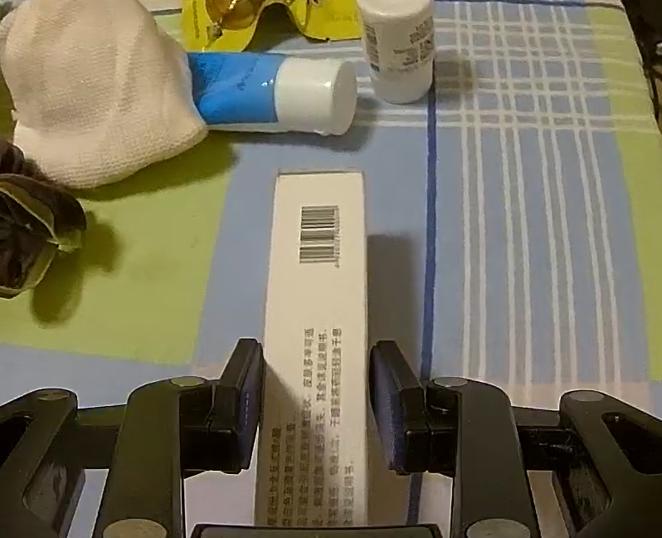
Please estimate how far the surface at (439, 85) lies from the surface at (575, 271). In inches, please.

4 inches.

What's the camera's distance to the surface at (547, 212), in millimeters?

201 millimeters.

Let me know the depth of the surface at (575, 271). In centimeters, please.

19 centimeters.

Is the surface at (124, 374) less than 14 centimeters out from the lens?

No.

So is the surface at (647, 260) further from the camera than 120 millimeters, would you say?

Yes.

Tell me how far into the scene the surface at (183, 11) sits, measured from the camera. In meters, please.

0.26 meters.

